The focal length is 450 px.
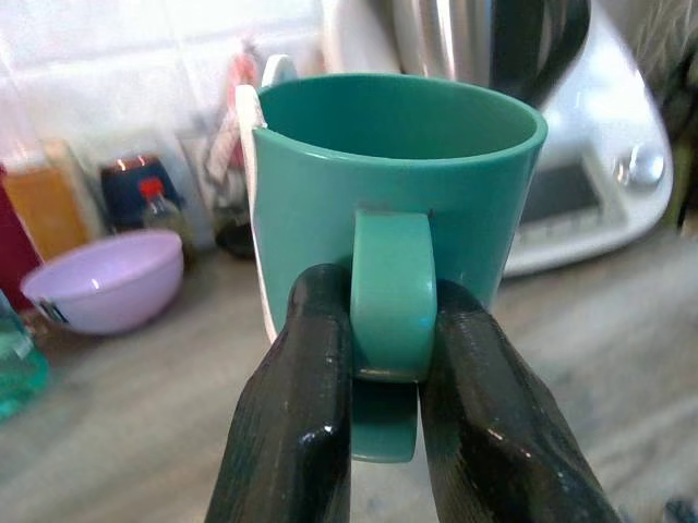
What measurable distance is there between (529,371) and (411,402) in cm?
2.5

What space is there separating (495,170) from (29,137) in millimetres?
594

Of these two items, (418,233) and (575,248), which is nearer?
(418,233)

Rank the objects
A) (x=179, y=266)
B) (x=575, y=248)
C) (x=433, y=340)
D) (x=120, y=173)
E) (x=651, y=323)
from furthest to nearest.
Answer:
(x=120, y=173), (x=179, y=266), (x=575, y=248), (x=651, y=323), (x=433, y=340)

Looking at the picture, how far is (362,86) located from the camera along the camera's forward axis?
0.536ft

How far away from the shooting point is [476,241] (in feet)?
0.348

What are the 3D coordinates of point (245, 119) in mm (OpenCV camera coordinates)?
(-26, -34, 107)

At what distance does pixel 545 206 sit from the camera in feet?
1.247

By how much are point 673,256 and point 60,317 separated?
53.0 cm

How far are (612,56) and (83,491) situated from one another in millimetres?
573

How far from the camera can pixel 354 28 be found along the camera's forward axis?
1.399ft

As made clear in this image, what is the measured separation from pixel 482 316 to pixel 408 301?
13 millimetres

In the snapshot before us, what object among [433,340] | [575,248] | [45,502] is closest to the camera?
[433,340]

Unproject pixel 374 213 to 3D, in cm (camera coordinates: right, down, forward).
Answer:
(0.5, -1.0, 9.2)

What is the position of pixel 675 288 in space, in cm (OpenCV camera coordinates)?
(25.2, 2.0, 34.2)

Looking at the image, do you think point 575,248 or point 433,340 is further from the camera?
point 575,248

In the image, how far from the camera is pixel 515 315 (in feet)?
1.124

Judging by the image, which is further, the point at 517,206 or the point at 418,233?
the point at 517,206

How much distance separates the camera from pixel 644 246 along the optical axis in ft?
1.339

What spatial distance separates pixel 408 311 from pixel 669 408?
9.72 inches

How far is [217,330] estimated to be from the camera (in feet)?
1.290

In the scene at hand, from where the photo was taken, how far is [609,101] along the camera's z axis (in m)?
0.424

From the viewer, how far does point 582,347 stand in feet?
0.975
